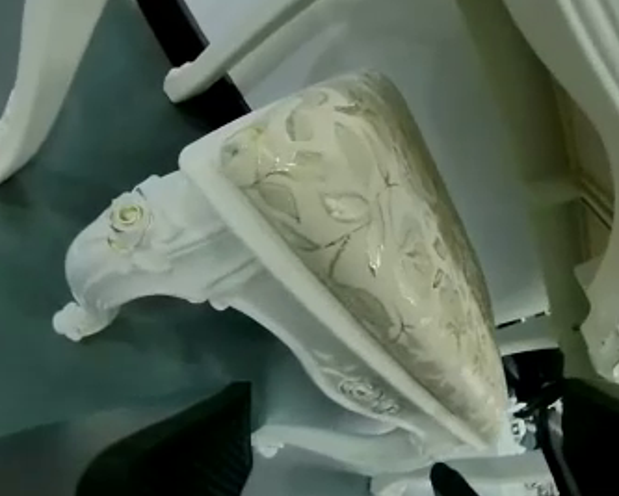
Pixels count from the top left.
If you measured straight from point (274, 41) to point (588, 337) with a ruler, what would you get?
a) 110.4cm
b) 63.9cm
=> b
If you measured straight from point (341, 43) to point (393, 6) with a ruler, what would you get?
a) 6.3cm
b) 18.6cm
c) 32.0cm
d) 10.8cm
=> d
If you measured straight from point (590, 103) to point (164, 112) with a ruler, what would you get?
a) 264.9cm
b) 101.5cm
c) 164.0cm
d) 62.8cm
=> d
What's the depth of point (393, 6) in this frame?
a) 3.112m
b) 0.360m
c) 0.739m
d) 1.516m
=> b
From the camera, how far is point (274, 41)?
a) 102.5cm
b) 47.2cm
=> b
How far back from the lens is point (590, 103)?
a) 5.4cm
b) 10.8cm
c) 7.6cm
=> c
